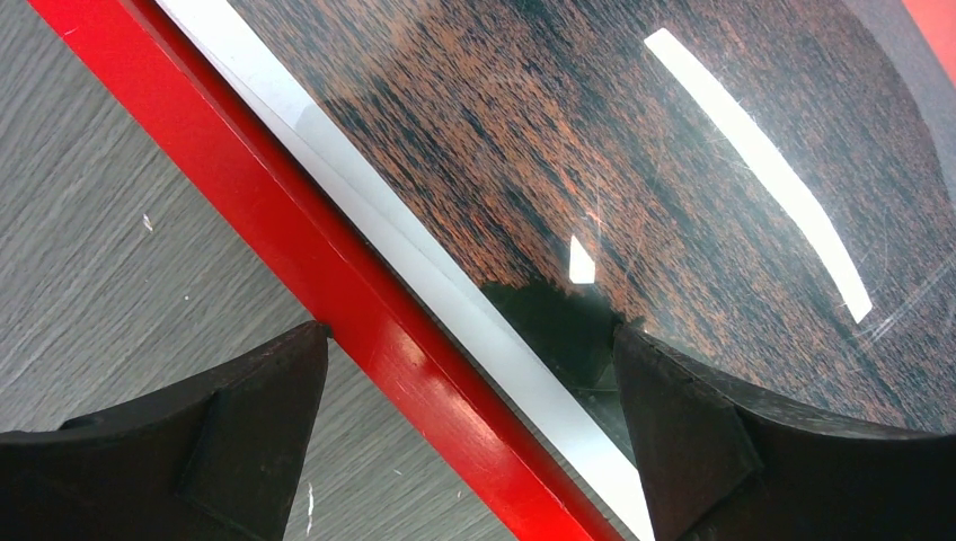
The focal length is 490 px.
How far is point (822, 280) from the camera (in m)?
0.144
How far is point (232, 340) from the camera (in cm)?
17.3
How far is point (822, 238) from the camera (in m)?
0.140
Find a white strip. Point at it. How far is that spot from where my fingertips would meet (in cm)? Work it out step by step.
Where the fingertips would meet: at (469, 332), depth ≈ 14.9 cm
White strip: at (761, 157), depth ≈ 13.6 cm
Forward = object depth - fingertip depth = 13.6 - 14.9 = -1.3 cm
Right of the fingertips ≈ 8.2 cm
Down from the fingertips ≈ -5.0 cm
Distance = √(forward² + right² + down²) = √((-1.3)² + 8.2² + (-5.0)²) = 9.7 cm
